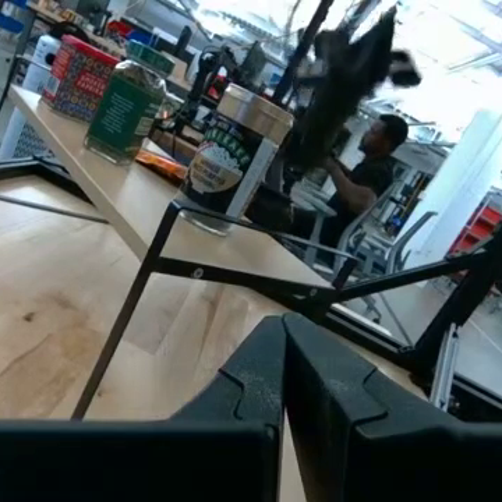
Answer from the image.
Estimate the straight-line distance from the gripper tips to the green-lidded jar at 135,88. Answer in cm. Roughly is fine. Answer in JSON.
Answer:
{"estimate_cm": 36}
